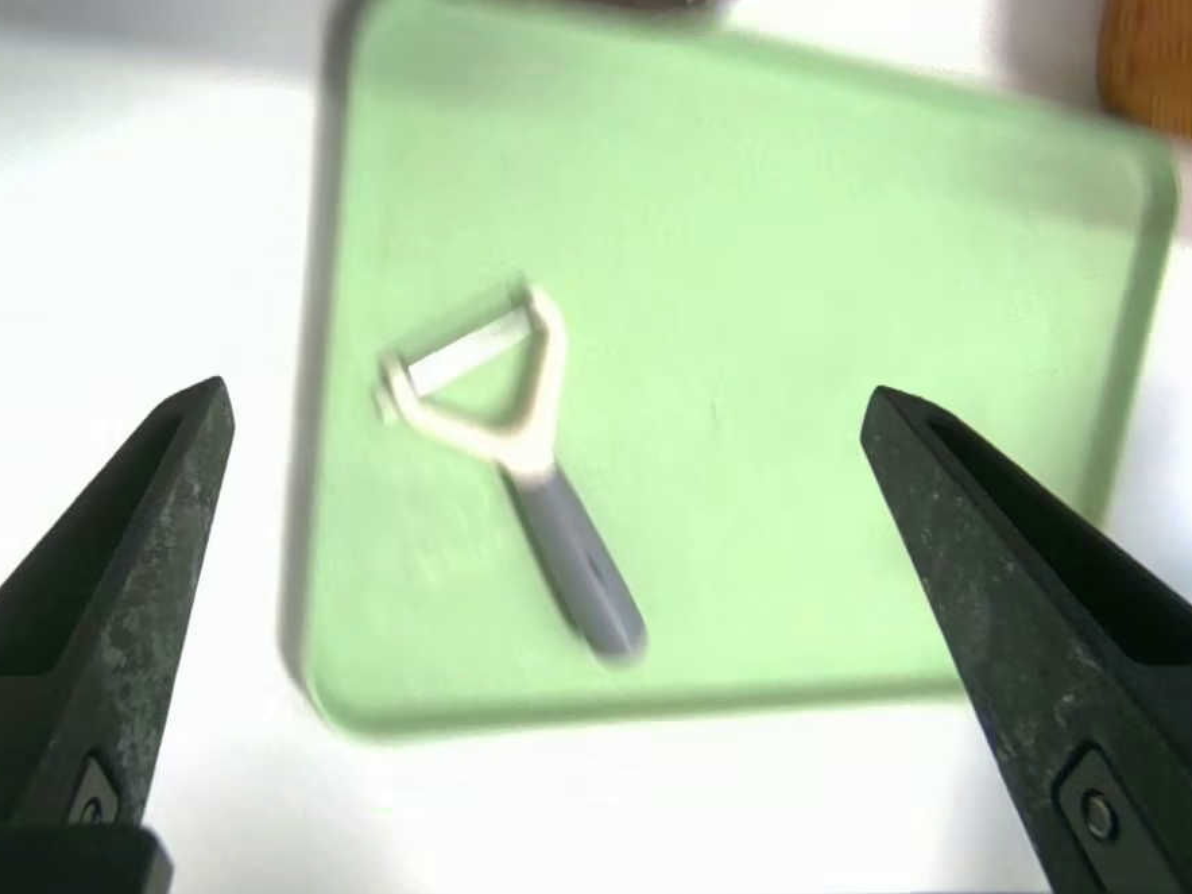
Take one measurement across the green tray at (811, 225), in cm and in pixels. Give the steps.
True size ≈ 27.1 cm
Opposite edges: (656, 714), (780, 43)
Size in the image = √((780 - 656)² + (714 - 43)²) = 682 px
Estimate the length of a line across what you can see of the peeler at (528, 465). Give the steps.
True size ≈ 13.8 cm
Opposite edges: (463, 336), (626, 658)
Size in the image = √((626 - 463)² + (658 - 336)²) = 361 px
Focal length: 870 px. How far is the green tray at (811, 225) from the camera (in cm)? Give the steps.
Distance from the camera = focal length · true size / size in the image = 870 · 27.1 / 682 = 34.6 cm
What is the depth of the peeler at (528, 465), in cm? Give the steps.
Distance from the camera = focal length · true size / size in the image = 870 · 13.8 / 361 = 33.3 cm
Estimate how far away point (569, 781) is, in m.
0.363
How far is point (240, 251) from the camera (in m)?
0.283
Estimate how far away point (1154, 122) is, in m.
0.366
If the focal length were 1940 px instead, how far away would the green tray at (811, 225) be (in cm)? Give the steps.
Distance from the camera = focal length · true size / size in the image = 1940 · 27.1 / 682 = 77.1 cm
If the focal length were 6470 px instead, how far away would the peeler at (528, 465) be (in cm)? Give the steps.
Distance from the camera = focal length · true size / size in the image = 6470 · 13.8 / 361 = 247.3 cm
